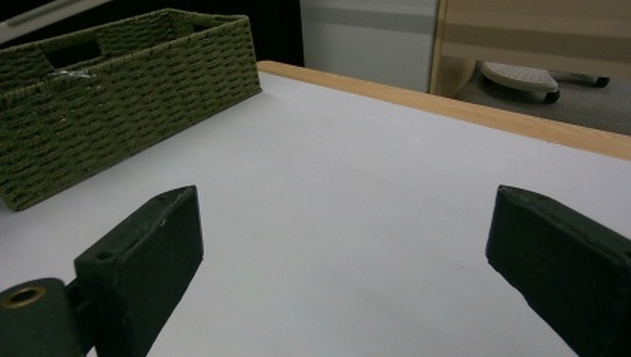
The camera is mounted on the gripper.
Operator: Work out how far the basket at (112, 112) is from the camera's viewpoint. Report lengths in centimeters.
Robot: 39.6 centimeters.
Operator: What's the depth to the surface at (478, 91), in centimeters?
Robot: 176.9 centimeters.
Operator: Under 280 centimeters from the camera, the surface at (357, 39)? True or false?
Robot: True.
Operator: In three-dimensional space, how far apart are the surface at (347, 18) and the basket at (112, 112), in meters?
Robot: 1.425 meters.
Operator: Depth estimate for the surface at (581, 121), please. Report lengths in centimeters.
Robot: 144.3 centimeters.
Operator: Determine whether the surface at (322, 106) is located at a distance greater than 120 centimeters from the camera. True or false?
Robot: False.
